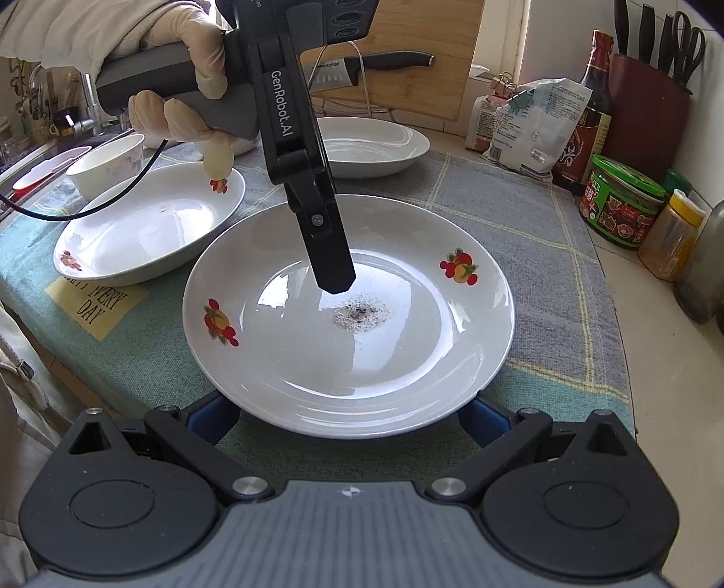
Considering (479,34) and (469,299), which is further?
(479,34)

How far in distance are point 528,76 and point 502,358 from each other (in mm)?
481

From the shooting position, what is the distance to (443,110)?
0.368m

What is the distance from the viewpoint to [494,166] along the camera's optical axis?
1.277 ft

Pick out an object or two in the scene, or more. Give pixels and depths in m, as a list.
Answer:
- dark crumb stain [360,312]: 0.175 m
- fruit-printed deep plate [150,226]: 0.250 m
- knife [392,60]: 0.349 m
- grey checked cloth [521,217]: 0.290 m
- small bowl [109,165]: 0.262 m

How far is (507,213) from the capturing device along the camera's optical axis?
294 millimetres

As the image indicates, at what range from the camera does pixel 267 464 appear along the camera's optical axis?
0.131 meters

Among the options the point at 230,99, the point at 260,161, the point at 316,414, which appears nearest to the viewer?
the point at 316,414

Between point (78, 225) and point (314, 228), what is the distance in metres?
0.252

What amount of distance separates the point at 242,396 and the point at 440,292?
0.408 feet

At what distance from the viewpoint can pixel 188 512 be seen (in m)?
0.042

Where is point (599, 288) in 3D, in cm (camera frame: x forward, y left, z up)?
(22.1, -20.5, 1.4)

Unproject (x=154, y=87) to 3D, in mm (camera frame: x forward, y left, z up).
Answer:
(141, 115, 128)

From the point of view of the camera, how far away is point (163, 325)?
0.597ft

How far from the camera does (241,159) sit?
36.1cm

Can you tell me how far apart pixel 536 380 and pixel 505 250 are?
0.121 m

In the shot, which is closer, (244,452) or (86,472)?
(86,472)

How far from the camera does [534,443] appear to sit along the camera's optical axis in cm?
6.9
